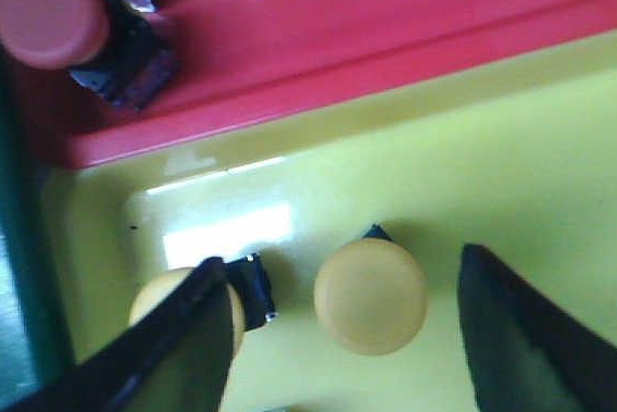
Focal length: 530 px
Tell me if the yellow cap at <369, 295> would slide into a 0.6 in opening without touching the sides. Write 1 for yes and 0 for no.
0
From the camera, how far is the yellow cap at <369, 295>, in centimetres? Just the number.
17.4
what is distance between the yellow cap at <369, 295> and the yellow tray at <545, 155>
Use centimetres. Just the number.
12.3
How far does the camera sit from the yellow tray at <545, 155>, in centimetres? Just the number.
25.0
